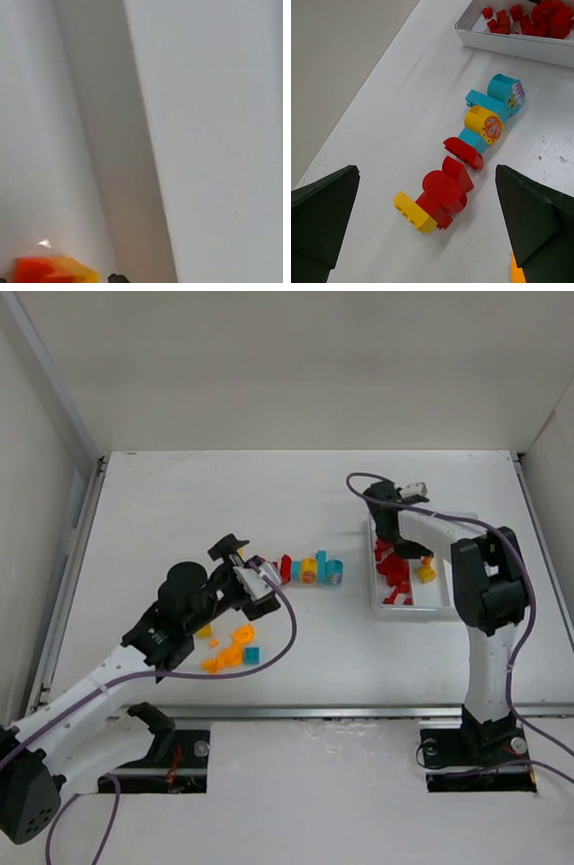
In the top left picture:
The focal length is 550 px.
Distance of pixel (221, 150) from the lens?
1) 383 millimeters
2) 210 millimeters
Answer:
2) 210 millimeters
Distance of pixel (170, 267) from the lens?
1) 177 millimeters
2) 268 millimeters
Answer:
1) 177 millimeters
Distance of pixel (128, 188) from the lens?
1) 276 millimeters
2) 175 millimeters
Answer:
2) 175 millimeters
Distance of pixel (180, 169) from the lens?
1) 410 millimeters
2) 1780 millimeters
3) 854 millimeters
4) 197 millimeters
Answer:
4) 197 millimeters
